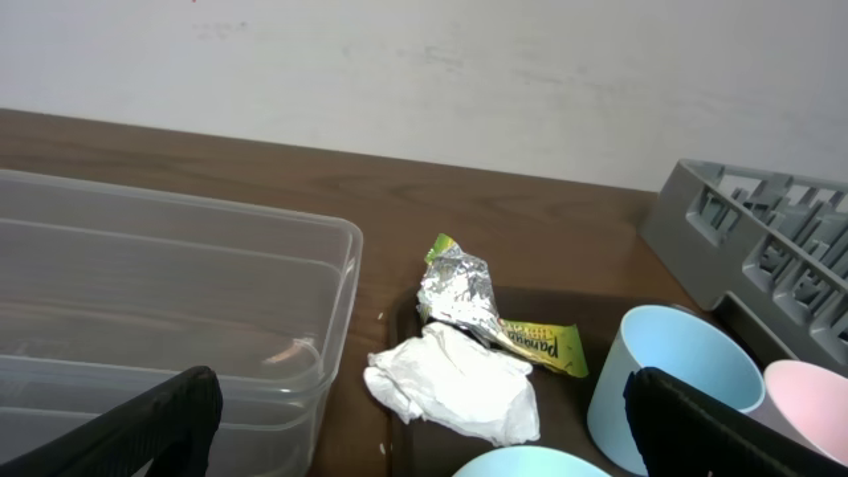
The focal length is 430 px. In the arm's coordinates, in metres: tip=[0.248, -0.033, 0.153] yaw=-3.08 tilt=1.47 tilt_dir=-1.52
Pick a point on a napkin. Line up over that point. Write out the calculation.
Napkin: pixel (457, 384)
Going straight down, the gripper lands: below the image
Offset right in the image: about 0.046 m
Offset up in the image: about 0.121 m
Image right, in the arm's axes = (cos(yaw), sin(yaw)) = (cos(-3.08), sin(-3.08)) = (-0.998, -0.062)
Image up, in the arm's axes = (-sin(yaw), cos(yaw)) = (0.062, -0.998)
Move = offset right * image right + offset up * image up = 0.046 * (-0.998, -0.062) + 0.121 * (0.062, -0.998) = (-0.038, -0.124) m
Target = tip + move = (0.248, -0.033) + (-0.038, -0.124) = (0.210, -0.157) m
Length of the move = sqrt((-0.038)^2 + (-0.124)^2) = 0.130 m
Lined up before the move (within 0.02 m)? 0.130 >= 0.02, so no
